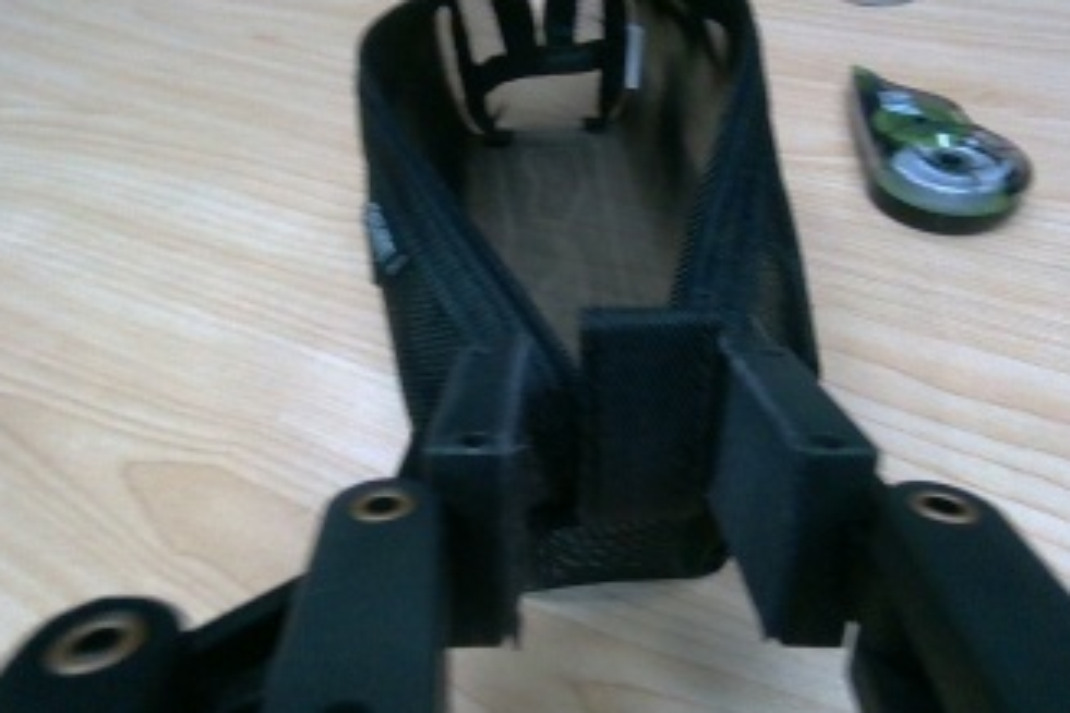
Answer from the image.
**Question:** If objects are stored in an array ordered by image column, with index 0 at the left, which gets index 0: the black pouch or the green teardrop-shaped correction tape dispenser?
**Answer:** The black pouch.

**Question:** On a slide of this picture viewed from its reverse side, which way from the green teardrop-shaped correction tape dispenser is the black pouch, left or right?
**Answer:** Right.

